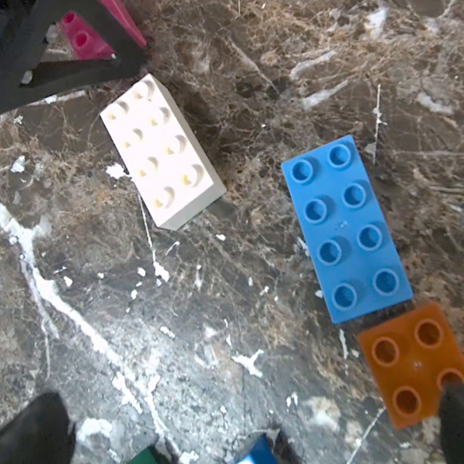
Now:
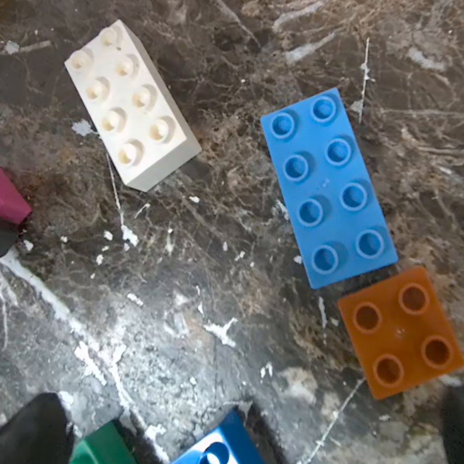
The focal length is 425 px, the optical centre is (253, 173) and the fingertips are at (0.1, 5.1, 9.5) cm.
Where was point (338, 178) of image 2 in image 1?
[355, 220]
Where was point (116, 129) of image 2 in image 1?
[149, 176]
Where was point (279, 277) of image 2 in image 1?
[302, 311]
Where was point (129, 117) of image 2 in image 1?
[161, 165]
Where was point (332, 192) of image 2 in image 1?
[350, 233]
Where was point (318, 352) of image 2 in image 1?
[340, 382]
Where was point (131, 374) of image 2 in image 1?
[165, 403]
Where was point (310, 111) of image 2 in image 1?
[327, 157]
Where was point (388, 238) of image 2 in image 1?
[403, 275]
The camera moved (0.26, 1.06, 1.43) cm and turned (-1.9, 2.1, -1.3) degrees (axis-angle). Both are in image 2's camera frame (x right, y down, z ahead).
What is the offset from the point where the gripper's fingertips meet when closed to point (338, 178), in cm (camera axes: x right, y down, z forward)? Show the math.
Match in image 1: (355, 220)
Lens distortion: small, but non-square pixels can throw off triangulation
Depth ~ 15.3 cm
Right of the camera = (x - centre x) * depth / focal length = (338 - 253) * 15.3 / 425 = 3.1 cm
Down from the camera = (y - centre y) * depth / focal length = (178 - 173) * 15.3 / 425 = 0.2 cm
Offset = (right, down, depth) - fingertips = (3.1, 0.2, 15.3) - (0.1, 5.1, 9.5) = (3.0, -4.9, 5.8) cm
Would the fingertips close on that exact spot? no
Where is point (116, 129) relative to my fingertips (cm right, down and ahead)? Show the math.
Match in image 1: (149, 176)
Lens distortion: small, but non-square pixels can throw off triangulation
Depth ~ 17.6 cm
Right of the camera = (x - centre x) * depth / focal length = (116 - 253) * 17.6 / 425 = -5.7 cm
Down from the camera = (y - centre y) * depth / focal length = (129 - 173) * 17.6 / 425 = -1.8 cm
Offset = (right, down, depth) - fingertips = (-5.7, -1.8, 17.6) - (0.1, 5.1, 9.5) = (-5.8, -6.9, 8.1) cm
Would the fingertips close on that exact spot? no
